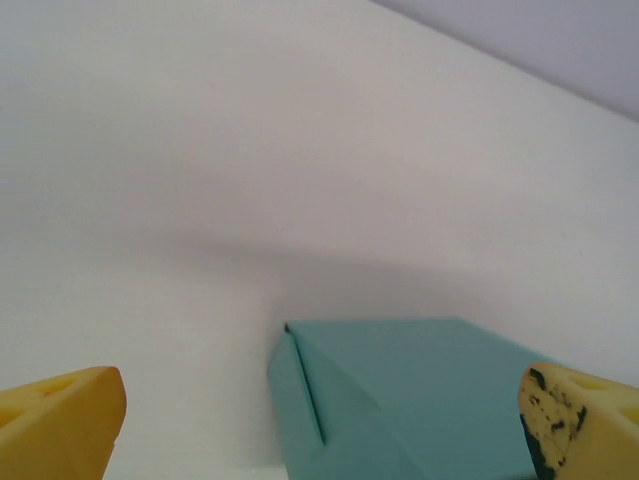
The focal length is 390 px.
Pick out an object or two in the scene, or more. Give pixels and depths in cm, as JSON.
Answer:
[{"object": "thin dark slit", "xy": [315, 409], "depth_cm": 19.6}]

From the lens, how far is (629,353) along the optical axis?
40.4cm

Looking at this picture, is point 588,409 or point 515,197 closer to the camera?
point 588,409

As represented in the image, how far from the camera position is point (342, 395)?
0.182 meters

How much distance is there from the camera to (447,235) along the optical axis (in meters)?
0.352

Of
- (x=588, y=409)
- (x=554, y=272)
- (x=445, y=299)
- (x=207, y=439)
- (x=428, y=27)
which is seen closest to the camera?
(x=588, y=409)

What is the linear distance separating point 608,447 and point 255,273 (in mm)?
218

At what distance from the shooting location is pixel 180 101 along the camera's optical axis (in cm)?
28.5

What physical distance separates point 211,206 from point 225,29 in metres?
0.163

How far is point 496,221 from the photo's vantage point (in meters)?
0.386

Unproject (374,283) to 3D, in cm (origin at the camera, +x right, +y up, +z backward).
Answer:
(4.5, -3.3, -30.2)

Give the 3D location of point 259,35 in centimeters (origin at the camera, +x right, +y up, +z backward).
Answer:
(-4.9, 17.7, -33.8)

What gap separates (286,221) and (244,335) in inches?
3.44

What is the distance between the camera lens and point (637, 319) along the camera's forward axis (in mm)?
430

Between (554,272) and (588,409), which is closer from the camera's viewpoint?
(588,409)

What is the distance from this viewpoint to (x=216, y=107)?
296mm

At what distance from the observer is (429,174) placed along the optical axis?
0.368 metres

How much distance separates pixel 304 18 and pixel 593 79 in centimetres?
40.2
